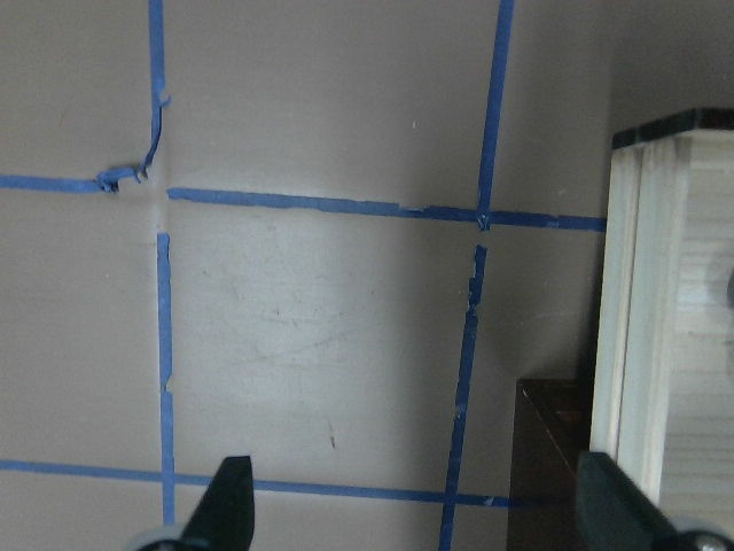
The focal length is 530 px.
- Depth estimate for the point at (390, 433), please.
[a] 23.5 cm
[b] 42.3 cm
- b
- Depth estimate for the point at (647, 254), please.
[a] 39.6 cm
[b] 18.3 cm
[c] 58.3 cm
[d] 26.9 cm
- d
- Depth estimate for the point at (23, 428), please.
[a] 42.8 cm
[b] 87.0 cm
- a
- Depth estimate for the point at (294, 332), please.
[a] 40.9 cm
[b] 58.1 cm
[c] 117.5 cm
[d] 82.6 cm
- a
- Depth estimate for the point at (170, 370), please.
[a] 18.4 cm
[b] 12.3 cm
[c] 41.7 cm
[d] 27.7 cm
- c
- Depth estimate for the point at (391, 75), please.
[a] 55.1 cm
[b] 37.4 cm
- b
